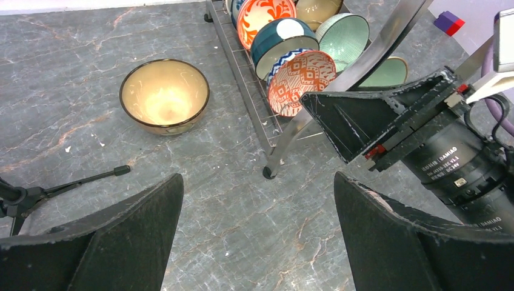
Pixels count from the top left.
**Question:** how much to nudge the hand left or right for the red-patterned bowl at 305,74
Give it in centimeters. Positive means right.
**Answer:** +7.4

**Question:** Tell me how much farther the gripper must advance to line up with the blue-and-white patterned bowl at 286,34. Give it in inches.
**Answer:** 11.3

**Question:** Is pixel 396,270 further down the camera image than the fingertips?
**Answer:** yes

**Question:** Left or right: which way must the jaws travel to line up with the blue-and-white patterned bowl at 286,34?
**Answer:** right

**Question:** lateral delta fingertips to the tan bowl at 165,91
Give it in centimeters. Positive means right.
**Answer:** -15.8

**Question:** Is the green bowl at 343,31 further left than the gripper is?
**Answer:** no

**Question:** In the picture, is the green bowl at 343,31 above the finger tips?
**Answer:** yes

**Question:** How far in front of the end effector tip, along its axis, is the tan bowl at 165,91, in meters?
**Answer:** 0.272

